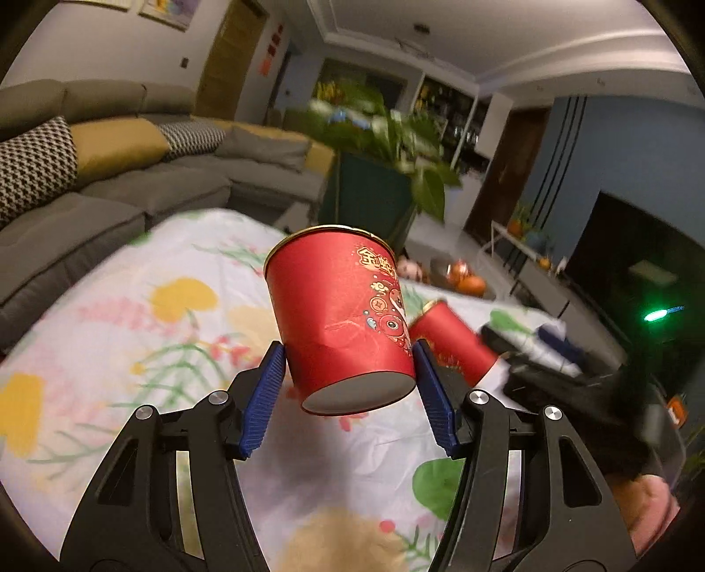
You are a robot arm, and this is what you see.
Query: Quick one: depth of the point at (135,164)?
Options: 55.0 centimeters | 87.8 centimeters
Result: 87.8 centimeters
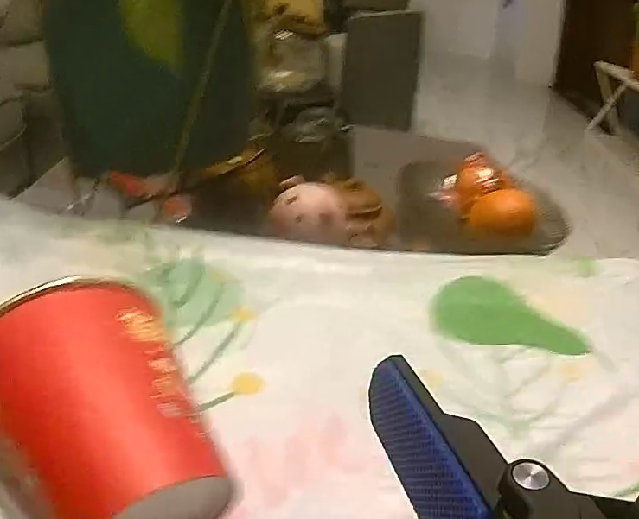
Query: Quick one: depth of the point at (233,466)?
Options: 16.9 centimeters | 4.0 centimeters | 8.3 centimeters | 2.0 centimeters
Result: 16.9 centimeters
